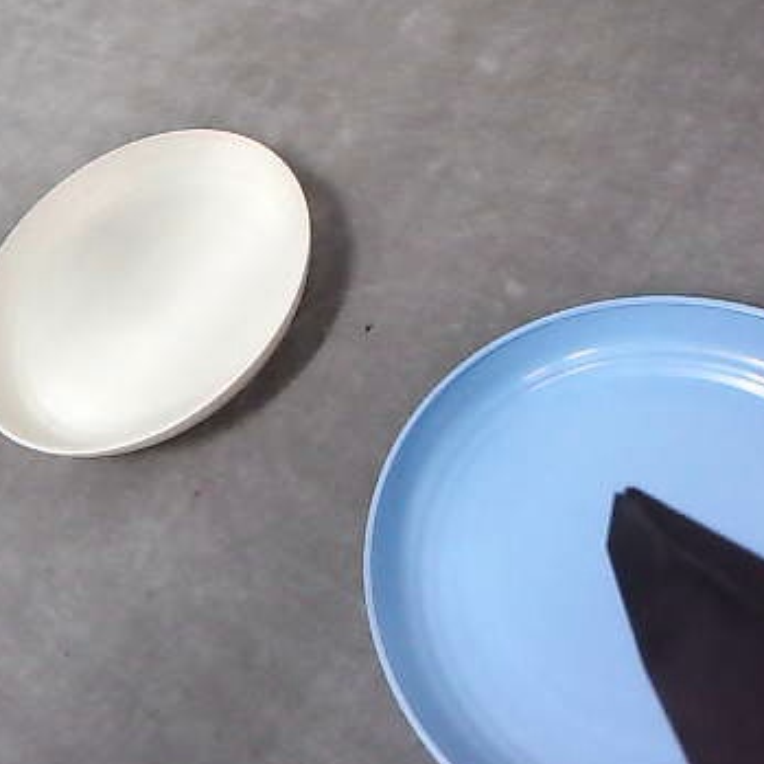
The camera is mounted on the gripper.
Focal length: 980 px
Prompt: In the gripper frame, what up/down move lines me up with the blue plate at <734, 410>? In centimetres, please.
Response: The up/down move of the end effector in its own frame that lines it up with the blue plate at <734, 410> is 10.3 centimetres down.

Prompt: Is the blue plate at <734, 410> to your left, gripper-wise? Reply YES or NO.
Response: NO

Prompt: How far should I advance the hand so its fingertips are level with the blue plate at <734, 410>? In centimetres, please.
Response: That'd be 21.9 centimetres.

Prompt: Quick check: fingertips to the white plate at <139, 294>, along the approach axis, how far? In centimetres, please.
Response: The white plate at <139, 294> is 38.9 centimetres ahead.

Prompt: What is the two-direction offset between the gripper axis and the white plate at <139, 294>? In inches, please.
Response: It's 2.3 inches to the left and 4.9 inches down.

